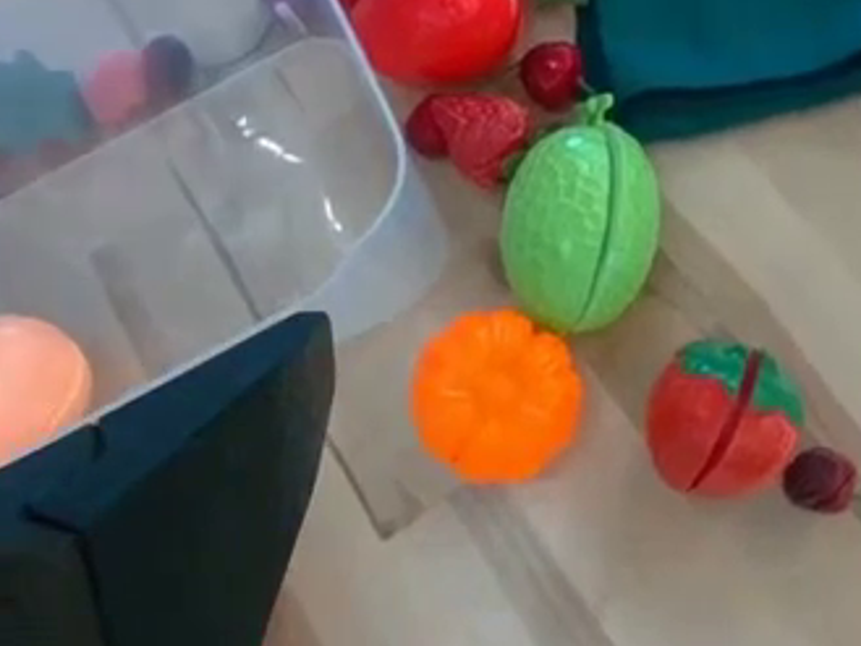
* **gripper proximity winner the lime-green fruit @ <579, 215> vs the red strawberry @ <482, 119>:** the lime-green fruit
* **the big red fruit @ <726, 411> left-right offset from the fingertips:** right: 3.6 cm
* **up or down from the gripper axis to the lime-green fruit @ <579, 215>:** down
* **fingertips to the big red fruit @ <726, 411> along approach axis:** 10.5 cm
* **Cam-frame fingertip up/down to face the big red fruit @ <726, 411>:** down
